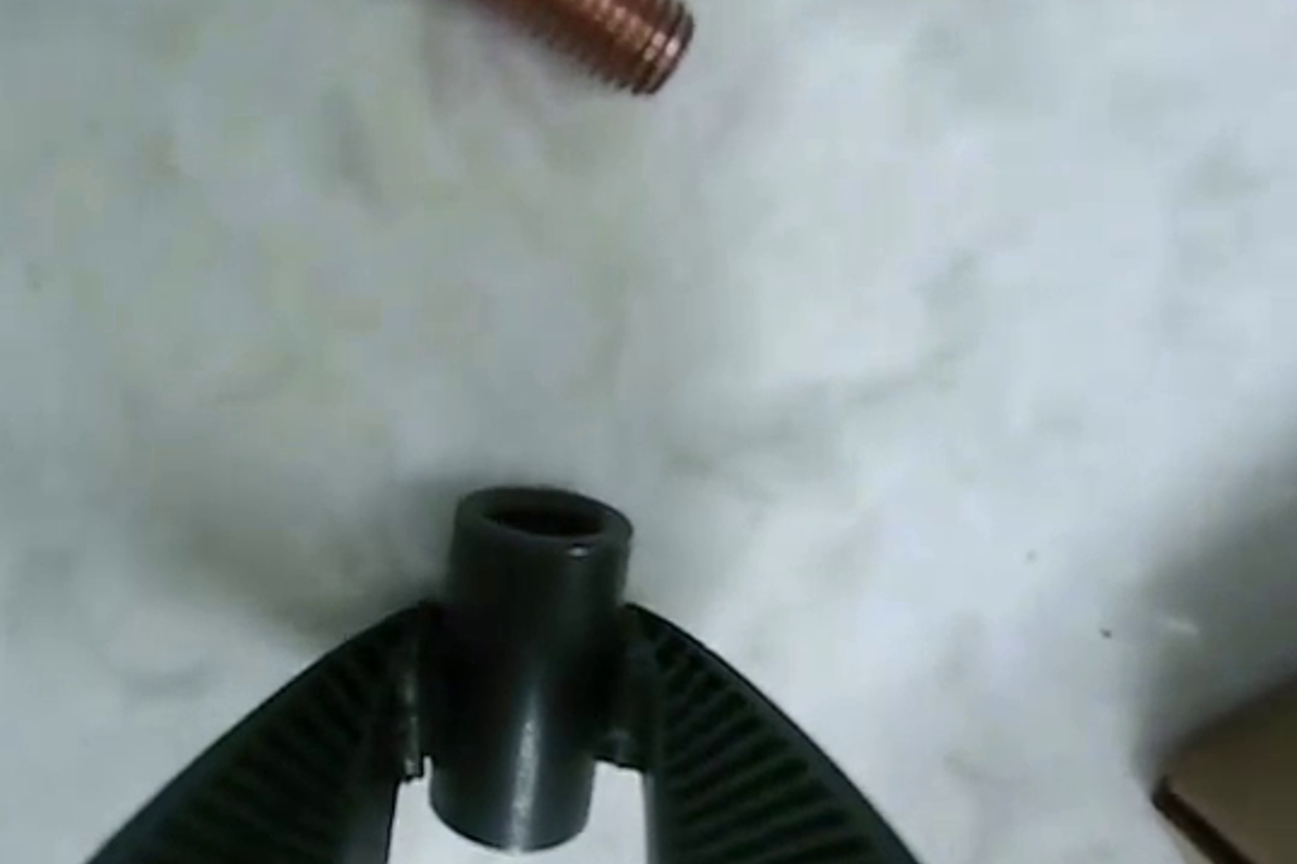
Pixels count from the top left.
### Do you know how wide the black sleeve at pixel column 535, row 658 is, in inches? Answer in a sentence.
The physical width of the black sleeve at pixel column 535, row 658 comes out to 0.8 inches.

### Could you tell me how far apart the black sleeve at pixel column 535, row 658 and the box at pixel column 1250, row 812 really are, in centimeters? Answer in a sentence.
Between the black sleeve at pixel column 535, row 658 and the box at pixel column 1250, row 812, the distance is 8.7 centimeters.

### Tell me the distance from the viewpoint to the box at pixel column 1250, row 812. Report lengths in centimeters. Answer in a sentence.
Relative to the camera, the box at pixel column 1250, row 812 sits at a depth of 12.8 centimeters.

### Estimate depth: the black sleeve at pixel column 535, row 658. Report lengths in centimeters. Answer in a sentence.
Looking through the camera, the black sleeve at pixel column 535, row 658 is about 11.3 centimeters away.

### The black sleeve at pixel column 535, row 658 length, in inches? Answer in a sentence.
The longest visible dimension of the black sleeve at pixel column 535, row 658 is 1.5 inches.

